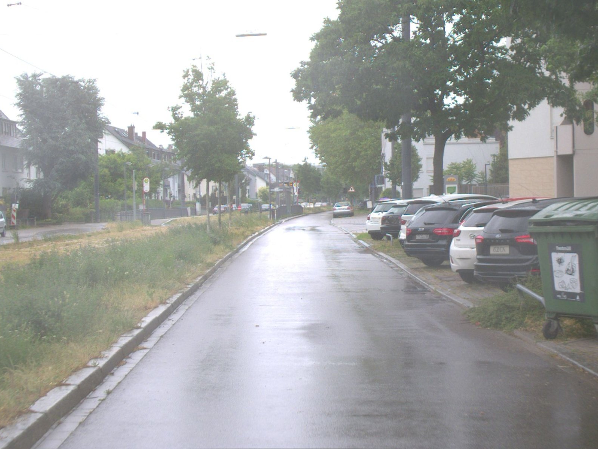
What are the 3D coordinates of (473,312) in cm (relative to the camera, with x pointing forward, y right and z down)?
(1749, 238, 119)

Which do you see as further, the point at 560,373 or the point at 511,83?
the point at 511,83

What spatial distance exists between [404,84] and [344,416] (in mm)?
31174

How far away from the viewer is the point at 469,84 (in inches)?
1648

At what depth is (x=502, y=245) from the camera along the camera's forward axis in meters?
19.5

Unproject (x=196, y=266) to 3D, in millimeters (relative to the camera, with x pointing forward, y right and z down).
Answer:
(24278, -1956, 801)

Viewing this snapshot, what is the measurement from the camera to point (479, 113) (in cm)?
4171

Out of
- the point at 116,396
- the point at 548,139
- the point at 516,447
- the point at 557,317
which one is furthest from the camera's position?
the point at 548,139

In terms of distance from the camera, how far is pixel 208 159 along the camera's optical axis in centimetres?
4257

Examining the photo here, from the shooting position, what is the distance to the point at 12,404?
839cm

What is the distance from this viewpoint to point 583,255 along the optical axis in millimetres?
13093

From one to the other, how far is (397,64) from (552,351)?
86.6ft

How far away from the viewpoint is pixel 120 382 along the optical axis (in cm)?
1088

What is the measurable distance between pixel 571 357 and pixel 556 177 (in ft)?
160

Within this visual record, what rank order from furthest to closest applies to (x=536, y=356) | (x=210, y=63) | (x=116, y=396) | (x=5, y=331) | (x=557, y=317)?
(x=210, y=63) > (x=557, y=317) > (x=536, y=356) > (x=5, y=331) > (x=116, y=396)

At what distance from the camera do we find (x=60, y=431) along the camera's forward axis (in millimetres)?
8498

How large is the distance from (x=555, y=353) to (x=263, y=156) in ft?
143

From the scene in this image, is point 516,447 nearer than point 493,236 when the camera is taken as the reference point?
Yes

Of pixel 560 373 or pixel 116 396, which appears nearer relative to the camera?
pixel 116 396

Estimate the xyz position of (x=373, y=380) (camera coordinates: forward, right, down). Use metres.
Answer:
(10.81, 0.63, 1.30)

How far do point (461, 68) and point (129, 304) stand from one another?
24959 millimetres

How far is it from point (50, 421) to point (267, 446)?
1.43 metres

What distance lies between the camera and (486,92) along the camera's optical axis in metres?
42.1
